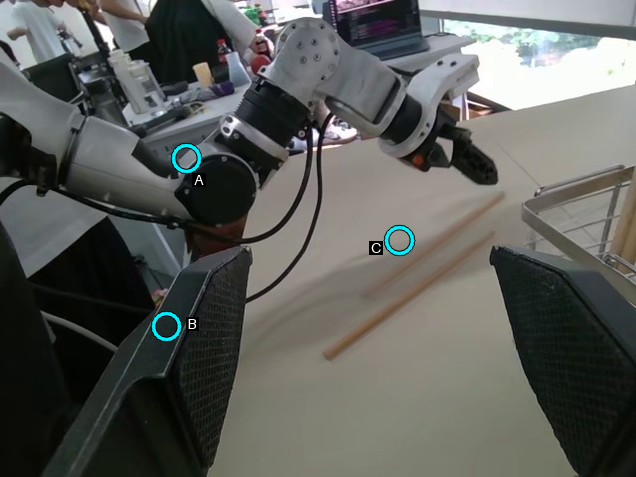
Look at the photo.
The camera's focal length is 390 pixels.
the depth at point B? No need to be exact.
6 cm

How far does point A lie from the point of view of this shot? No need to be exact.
32 cm

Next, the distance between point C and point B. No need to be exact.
43 cm

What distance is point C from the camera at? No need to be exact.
47 cm

